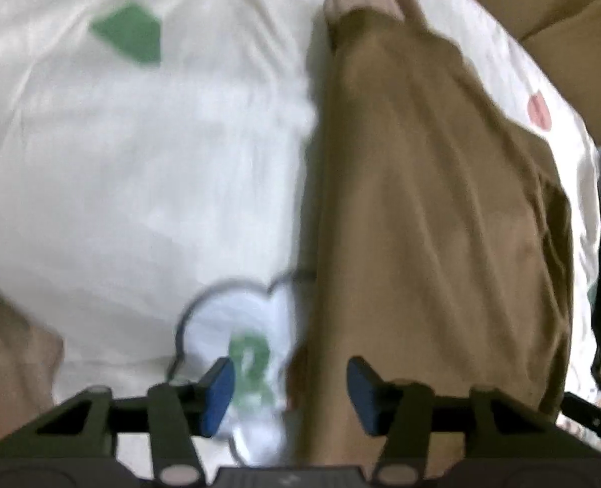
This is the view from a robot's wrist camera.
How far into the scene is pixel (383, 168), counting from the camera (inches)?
7.6 in.
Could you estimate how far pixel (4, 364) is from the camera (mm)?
107 mm.
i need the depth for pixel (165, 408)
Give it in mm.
74 mm.
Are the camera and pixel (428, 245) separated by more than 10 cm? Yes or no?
Yes.
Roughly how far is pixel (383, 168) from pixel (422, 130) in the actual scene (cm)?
5.1 cm.
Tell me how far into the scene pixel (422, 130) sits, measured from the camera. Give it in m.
0.216 m.
